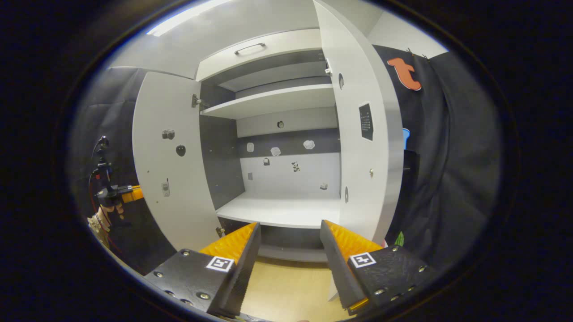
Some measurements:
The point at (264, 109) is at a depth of 48 centimetres.
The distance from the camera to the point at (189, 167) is 36 centimetres.
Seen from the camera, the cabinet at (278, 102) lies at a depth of 41 centimetres.
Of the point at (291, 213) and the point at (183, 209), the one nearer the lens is the point at (183, 209).
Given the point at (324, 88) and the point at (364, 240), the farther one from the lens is the point at (324, 88).
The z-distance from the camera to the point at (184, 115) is 32 centimetres.
